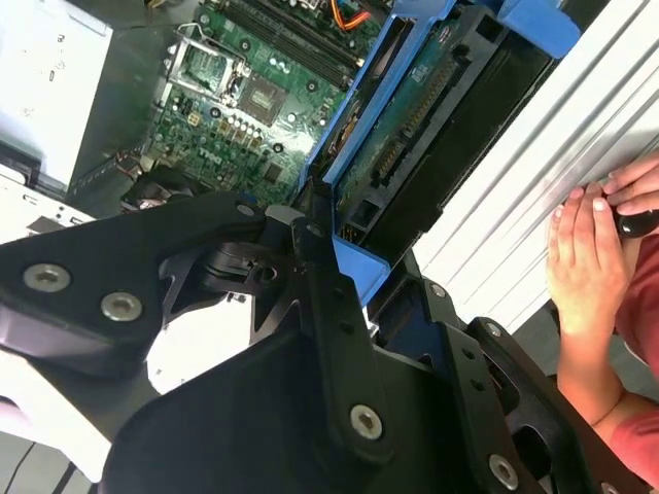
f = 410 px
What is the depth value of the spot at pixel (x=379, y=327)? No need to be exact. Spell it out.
Thirteen centimetres
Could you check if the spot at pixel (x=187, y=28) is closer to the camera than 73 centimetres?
Yes
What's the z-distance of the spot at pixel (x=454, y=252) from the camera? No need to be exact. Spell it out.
Fifty-three centimetres
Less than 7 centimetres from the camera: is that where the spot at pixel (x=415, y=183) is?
No
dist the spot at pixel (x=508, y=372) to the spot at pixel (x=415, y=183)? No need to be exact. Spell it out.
Six centimetres
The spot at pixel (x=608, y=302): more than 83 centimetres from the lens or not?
No
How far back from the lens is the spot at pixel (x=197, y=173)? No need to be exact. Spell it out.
Forty-six centimetres
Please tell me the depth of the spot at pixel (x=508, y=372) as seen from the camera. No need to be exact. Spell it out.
Eleven centimetres
